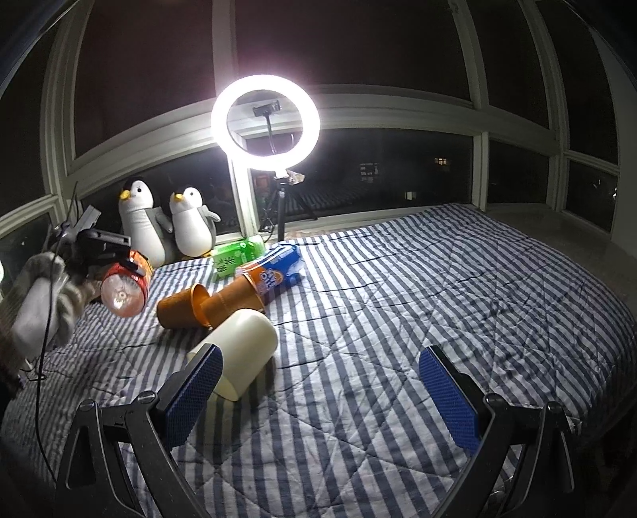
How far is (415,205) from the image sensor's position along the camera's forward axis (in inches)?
34.15

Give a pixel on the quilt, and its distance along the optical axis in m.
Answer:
(398,298), 0.401 m

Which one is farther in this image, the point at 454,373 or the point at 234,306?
the point at 234,306

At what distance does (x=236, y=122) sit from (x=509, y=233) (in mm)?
804

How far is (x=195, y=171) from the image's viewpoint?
667mm

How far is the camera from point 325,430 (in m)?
0.218

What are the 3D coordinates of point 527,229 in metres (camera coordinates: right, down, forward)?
(0.836, -0.191, 0.712)

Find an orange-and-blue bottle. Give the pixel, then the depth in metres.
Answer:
(275, 271), 0.441 metres

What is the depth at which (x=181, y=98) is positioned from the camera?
0.516 metres

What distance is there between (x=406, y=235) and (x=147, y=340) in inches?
25.25

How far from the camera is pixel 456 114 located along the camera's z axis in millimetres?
647

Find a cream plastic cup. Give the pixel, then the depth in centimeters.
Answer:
[243,350], 25.5 centimeters

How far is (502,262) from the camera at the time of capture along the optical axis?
0.428m

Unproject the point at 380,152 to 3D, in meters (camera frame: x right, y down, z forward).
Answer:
(0.210, -0.424, 0.750)

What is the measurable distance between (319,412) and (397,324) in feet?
0.581

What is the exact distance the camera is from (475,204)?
873mm

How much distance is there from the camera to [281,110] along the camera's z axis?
1.832ft

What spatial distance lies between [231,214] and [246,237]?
0.315ft

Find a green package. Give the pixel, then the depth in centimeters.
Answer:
(237, 256), 52.8 centimeters

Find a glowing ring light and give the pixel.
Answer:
(264, 120)

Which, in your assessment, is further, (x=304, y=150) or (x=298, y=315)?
(x=304, y=150)
